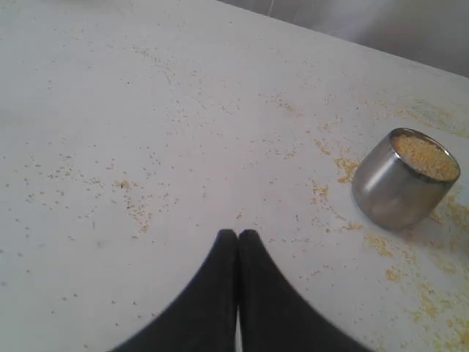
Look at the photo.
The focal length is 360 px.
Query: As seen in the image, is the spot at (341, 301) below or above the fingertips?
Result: below
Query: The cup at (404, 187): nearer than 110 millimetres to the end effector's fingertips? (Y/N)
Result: N
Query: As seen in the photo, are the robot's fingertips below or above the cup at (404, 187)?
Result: below
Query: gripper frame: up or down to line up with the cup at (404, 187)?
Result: down
